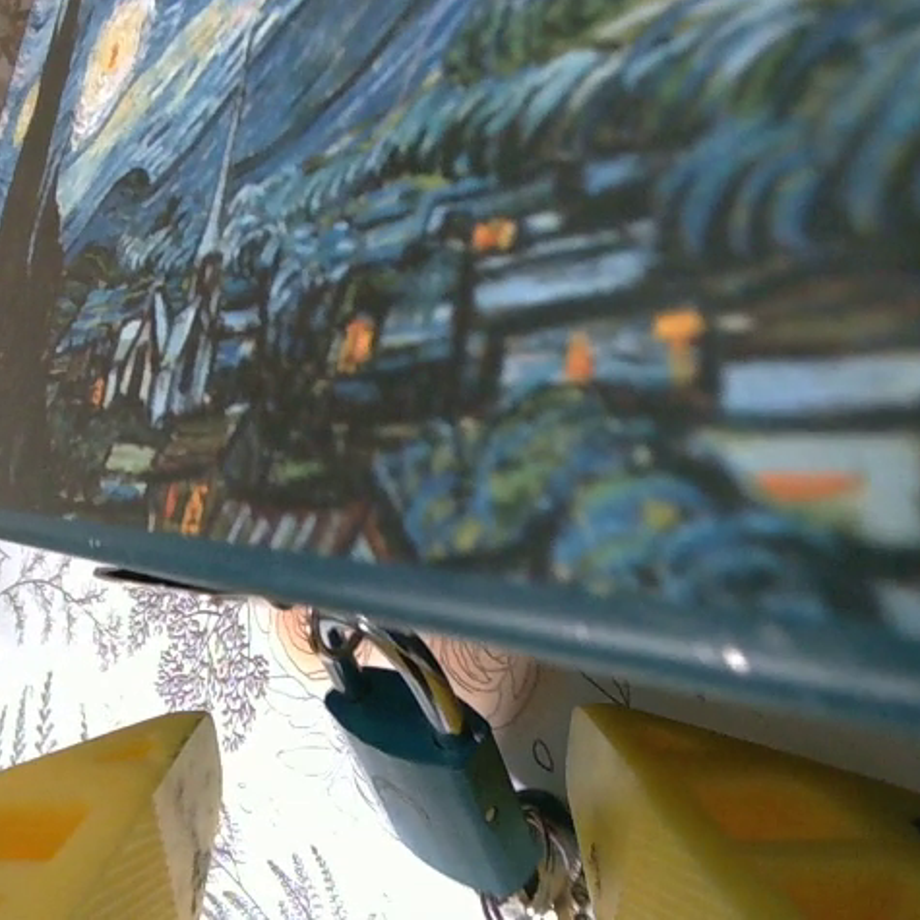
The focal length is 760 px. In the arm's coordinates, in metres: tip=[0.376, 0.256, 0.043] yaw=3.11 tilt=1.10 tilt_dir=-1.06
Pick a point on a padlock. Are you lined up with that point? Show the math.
Padlock: pixel (425, 746)
Spot straight below the gripper: (394, 742)
Offset right in the image: about 0.006 m
Offset up in the image: about -0.001 m
Image right, in the arm's axes = (cos(yaw), sin(yaw)) = (cos(3.11), sin(3.11)) = (-1.000, 0.032)
Image up, in the arm's axes = (-sin(yaw), cos(yaw)) = (-0.032, -1.000)
Move = offset right * image right + offset up * image up = 0.006 * (-1.000, 0.032) + (-0.001) * (-0.032, -1.000) = (-0.006, 0.001) m
Target = tip + move = (0.376, 0.256) + (-0.006, 0.001) = (0.370, 0.257) m
Length of the move = sqrt((-0.006)^2 + 0.001^2) = 0.006 m
Lined up (within 0.02 m)? 0.006 < 0.02, so yes
